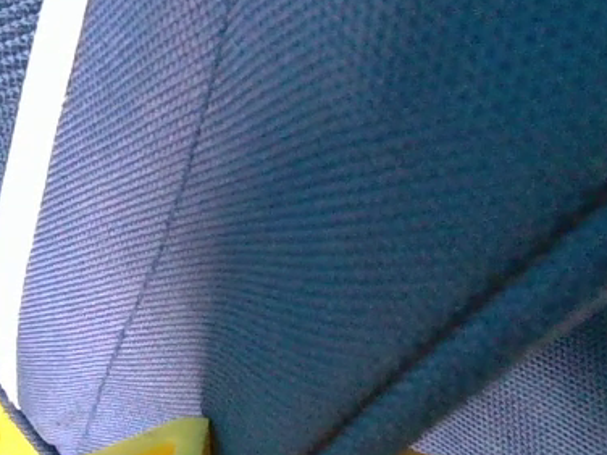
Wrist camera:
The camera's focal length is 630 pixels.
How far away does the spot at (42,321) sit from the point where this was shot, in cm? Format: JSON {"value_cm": 10.7}
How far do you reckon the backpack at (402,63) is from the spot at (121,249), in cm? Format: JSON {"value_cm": 5.1}
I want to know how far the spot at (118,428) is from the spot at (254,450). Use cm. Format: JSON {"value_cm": 4.1}
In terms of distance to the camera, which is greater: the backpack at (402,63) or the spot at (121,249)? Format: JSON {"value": "spot at (121,249)"}
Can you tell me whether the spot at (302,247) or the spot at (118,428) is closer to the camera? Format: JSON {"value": "spot at (302,247)"}
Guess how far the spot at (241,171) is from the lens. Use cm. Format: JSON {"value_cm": 6.8}
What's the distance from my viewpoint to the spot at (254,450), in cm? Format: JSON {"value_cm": 7.4}
